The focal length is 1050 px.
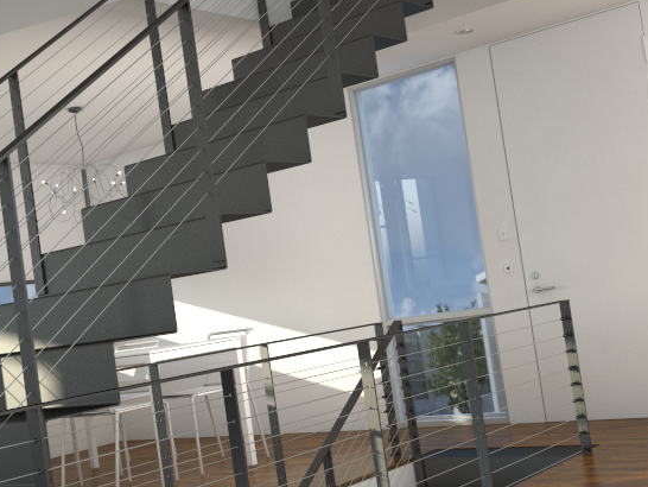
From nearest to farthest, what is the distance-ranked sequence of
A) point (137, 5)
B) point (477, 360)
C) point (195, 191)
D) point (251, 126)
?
point (195, 191) < point (251, 126) < point (137, 5) < point (477, 360)

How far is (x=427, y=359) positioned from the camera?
260 inches

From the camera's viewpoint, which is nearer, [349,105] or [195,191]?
[195,191]

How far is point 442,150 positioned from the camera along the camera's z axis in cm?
645

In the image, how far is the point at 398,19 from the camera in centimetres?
421

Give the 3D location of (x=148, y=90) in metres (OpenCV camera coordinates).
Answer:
(-1.01, -0.88, 6.04)

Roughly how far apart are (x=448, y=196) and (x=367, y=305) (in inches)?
35.0

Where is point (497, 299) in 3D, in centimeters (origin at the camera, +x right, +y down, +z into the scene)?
(101, 33, 619)

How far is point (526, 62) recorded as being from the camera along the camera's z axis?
19.7 ft

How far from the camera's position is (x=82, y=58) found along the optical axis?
513 centimetres

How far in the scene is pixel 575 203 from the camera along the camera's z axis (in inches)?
231

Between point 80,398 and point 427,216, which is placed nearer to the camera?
point 80,398

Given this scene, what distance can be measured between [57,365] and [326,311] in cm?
412

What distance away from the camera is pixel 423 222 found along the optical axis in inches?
258

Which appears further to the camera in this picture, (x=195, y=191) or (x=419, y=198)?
(x=419, y=198)

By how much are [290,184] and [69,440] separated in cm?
261

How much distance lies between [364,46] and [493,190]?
2.36 m

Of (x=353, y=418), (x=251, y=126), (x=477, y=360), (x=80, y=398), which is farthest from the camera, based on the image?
(x=353, y=418)

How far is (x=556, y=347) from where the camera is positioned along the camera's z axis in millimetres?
5979

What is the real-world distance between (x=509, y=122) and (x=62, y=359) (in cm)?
381

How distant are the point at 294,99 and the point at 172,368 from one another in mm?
4316

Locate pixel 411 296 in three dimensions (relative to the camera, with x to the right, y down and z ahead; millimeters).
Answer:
(546, 332, 6629)

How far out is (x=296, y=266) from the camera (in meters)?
7.09
